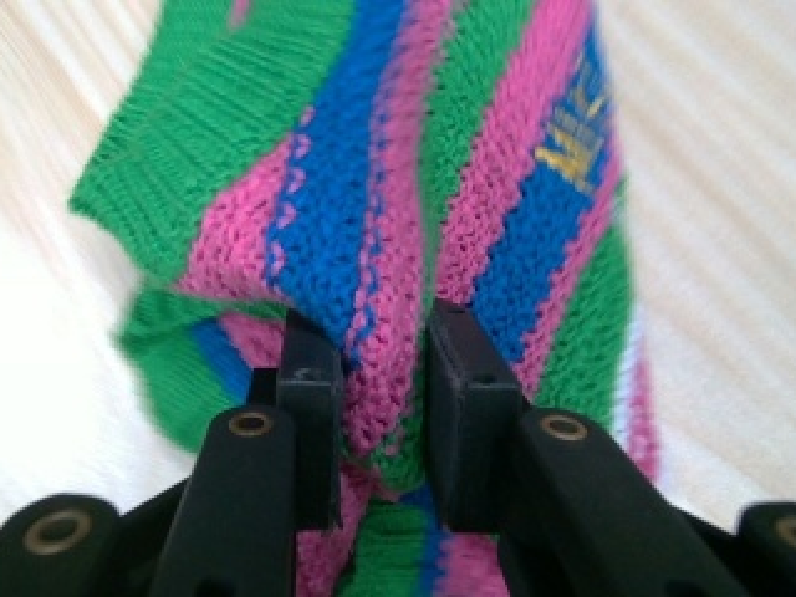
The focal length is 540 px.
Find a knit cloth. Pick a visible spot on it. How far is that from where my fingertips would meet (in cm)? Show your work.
Where the fingertips would meet: pixel (362, 339), depth ≈ 11.2 cm
Knit cloth: pixel (354, 165), depth ≈ 8.8 cm
Ahead = object depth - fingertip depth = 8.8 - 11.2 = -2.4 cm
Right of the fingertips ≈ -0.3 cm
Down from the fingertips ≈ -3.0 cm
Total distance = sqrt(ahead^2 + right^2 + down^2) = sqrt((-2.4)^2 + (-0.3)^2 + (-3.0)^2) = 3.9 cm
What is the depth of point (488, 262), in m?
0.11
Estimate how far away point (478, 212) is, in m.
0.11
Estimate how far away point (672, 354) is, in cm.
13.8
